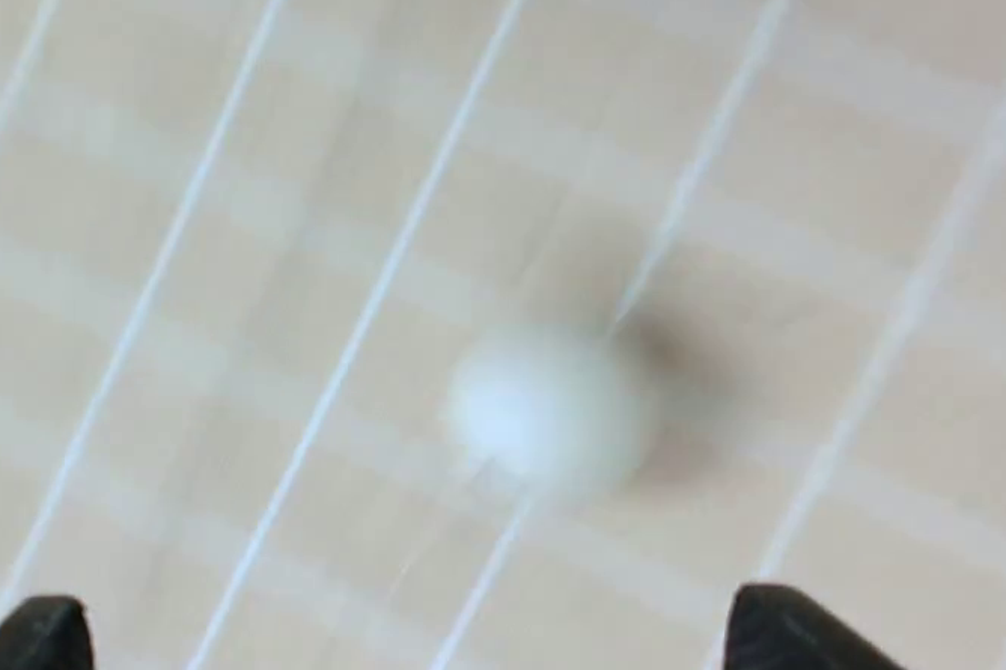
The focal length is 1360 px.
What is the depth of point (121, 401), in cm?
30.2
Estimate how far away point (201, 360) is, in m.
0.296
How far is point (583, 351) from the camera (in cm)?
27.9
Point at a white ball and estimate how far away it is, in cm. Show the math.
Position in the image: (550, 399)
Edge pixels: (448, 398), (659, 426)
Span in pixels = √((659 − 448)² + (426 − 398)²) = 213 px
Physical span ≈ 4.3 cm
Distance from the camera = focal length × physical span / span in pixels = 1360 × 4.3 / 213 = 27.5 cm
